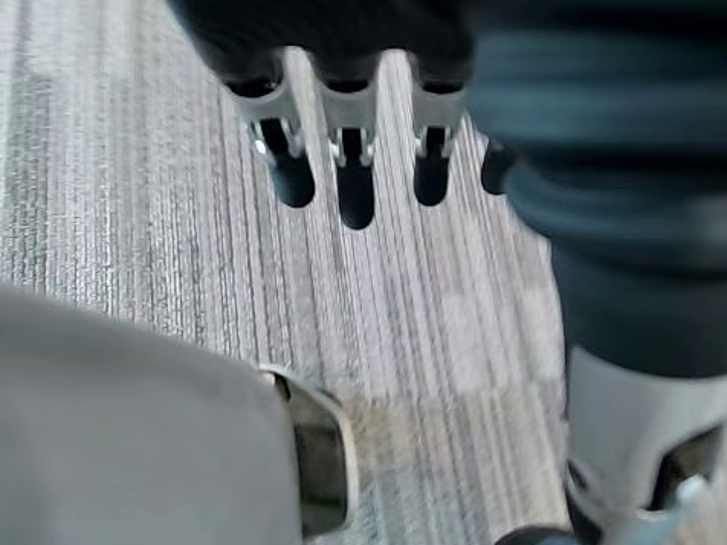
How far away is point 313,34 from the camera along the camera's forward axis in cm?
7.6

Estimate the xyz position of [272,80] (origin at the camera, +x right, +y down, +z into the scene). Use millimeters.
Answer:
(-20, -43, 110)

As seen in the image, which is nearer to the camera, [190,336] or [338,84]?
[338,84]

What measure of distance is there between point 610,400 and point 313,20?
71mm

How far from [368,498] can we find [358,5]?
0.422 metres

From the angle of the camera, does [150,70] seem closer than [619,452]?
No

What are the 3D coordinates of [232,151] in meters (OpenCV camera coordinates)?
(-0.130, -0.121, 0.492)

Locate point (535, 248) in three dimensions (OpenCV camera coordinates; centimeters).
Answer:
(21.2, -3.0, 55.3)

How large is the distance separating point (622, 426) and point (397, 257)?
0.438m

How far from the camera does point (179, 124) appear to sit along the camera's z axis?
0.486m

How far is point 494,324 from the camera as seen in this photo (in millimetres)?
502

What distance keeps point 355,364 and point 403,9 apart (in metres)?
0.404

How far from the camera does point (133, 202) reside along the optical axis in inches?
17.77

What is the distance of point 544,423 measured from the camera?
1.566ft

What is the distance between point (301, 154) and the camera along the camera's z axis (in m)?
0.158

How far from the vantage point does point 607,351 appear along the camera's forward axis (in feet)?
0.196

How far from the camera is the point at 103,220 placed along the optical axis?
1.441 ft

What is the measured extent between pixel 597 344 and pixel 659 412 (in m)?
0.013

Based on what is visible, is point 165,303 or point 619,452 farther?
point 165,303

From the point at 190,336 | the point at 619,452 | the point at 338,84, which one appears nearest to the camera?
the point at 619,452

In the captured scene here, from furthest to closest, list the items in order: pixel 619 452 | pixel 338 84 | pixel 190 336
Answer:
1. pixel 190 336
2. pixel 338 84
3. pixel 619 452

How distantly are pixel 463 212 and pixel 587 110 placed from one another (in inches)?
19.90

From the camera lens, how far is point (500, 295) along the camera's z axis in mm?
516
